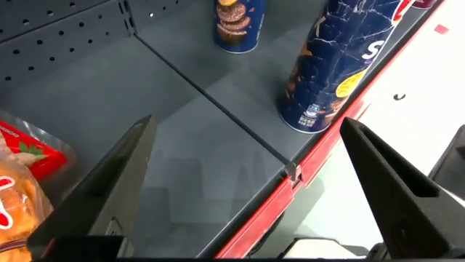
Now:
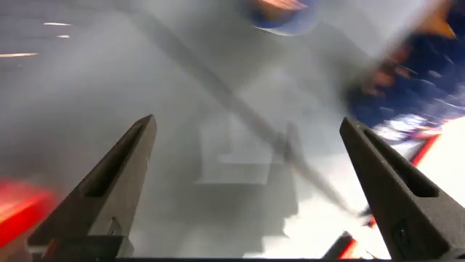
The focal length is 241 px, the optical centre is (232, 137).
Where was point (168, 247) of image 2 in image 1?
[153, 190]
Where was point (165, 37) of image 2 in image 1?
[153, 56]
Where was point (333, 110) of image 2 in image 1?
[273, 103]
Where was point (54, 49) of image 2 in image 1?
[69, 61]
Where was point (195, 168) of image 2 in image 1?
[174, 139]
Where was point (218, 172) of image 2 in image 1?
[191, 141]
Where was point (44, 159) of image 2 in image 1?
[58, 133]
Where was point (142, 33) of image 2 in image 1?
[137, 53]
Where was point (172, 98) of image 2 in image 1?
[158, 95]
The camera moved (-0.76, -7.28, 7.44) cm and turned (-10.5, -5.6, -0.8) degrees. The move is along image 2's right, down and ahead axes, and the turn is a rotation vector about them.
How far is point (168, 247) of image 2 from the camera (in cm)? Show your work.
Match in image 1: (153, 190)
Lens distortion: small
With the camera's turn undone = (153, 190) rotated by (10.5, 5.6, 0.8) degrees = (179, 143)
Parallax in y = 143 − 247 = -104 px
Pixels from centre = 143 − 137 = 6 px
Depth = (focal length × move down − pixels from centre × move ahead) ÷ parallax = (241 × (-7.28) − 6 × 7.44) ÷ (-104) = (-1754.48 − 44.64) ÷ (-104) = -1799.12 ÷ (-104) = 17.3 cm
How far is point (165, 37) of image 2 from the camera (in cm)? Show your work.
Match in image 1: (153, 56)
Lens distortion: small
With the camera's turn undone = (153, 56) rotated by (10.5, 5.6, 0.8) degrees = (175, 5)
Parallax in y = 5 − 37 = -32 px
Pixels from centre = 5 − 137 = -132 px
Depth = (focal length × move down − pixels from centre × move ahead) ÷ parallax = (241 × (-7.28) − (-132) × 7.44) ÷ (-32) = (-1754.48 − (-982.08)) ÷ (-32) = -772.4 ÷ (-32) = 24.1 cm
